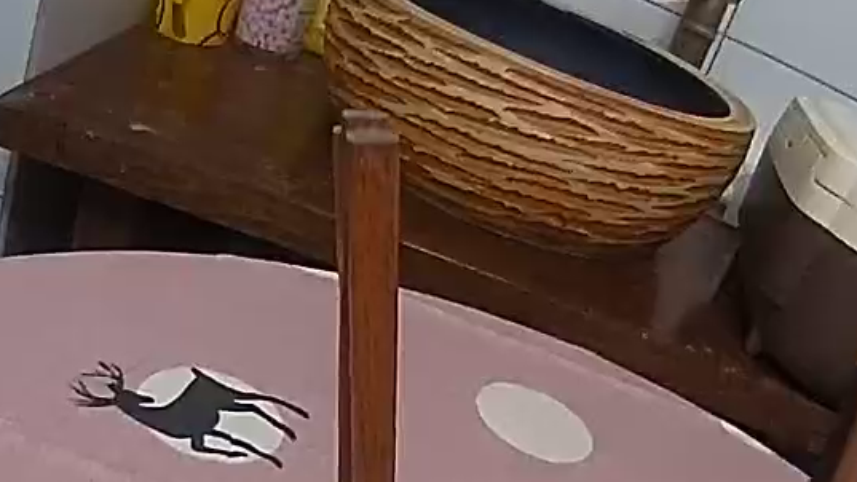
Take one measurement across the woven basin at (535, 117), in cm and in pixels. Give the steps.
Real size ≈ 33.5 cm
Edges: (326, 33), (718, 196)
Size in the image = sqrt((718 - 326)^2 + (196 - 33)^2) = 425 px
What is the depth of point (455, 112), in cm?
68.2
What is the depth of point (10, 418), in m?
0.406
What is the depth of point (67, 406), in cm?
42.7
